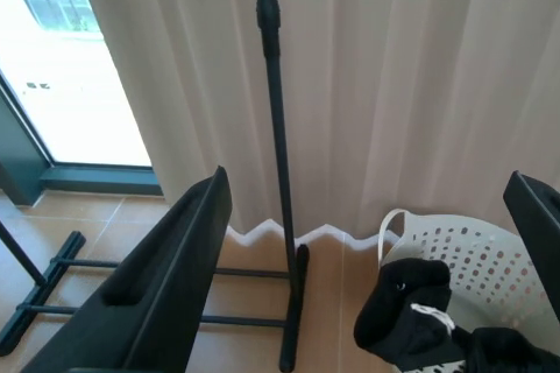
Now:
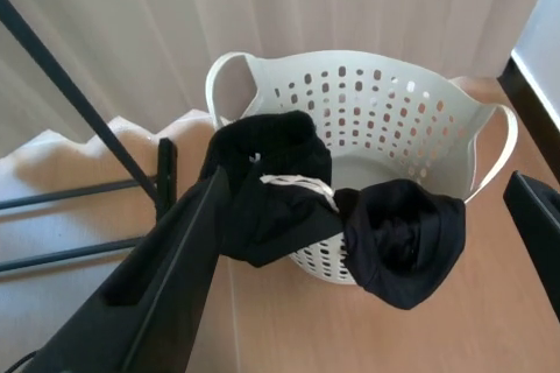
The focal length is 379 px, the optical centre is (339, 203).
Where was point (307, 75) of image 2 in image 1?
[438, 228]
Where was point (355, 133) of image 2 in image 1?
[460, 276]
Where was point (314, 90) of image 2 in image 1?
[440, 239]
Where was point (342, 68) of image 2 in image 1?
[465, 228]
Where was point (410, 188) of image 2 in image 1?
[514, 336]
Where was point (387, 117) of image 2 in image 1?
[491, 270]
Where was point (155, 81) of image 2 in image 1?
[313, 203]
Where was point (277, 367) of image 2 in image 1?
out of view
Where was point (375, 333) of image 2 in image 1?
out of view
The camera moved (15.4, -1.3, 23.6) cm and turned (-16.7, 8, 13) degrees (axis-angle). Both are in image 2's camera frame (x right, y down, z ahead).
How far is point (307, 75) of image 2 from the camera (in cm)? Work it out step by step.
Match in image 1: (438, 228)
Lens distortion: small
With the camera's turn undone = (438, 228) rotated by (16.7, -8, -13) degrees = (376, 100)
Parallax in x = 376 − 307 = 69 px
Pixels from centre = 376 − 339 = 37 px
Depth = (focal length × move right − pixels from centre × move ahead) / parallax = (379 × 15.4 − 37 × 23.6) / 69 = (5836.6 − 873.2) / 69 = 4963.4 / 69 = 71.9 cm
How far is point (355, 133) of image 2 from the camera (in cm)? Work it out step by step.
Match in image 1: (460, 276)
Lens distortion: small
With the camera's turn undone = (460, 276) rotated by (16.7, -8, -13) degrees = (404, 143)
Parallax in x = 404 − 355 = 49 px
Pixels from centre = 404 − 339 = 65 px
Depth = (focal length × move right − pixels from centre × move ahead) / parallax = (379 × 15.4 − 65 × 23.6) / 49 = (5836.6 − 1534) / 49 = 4302.6 / 49 = 87.8 cm
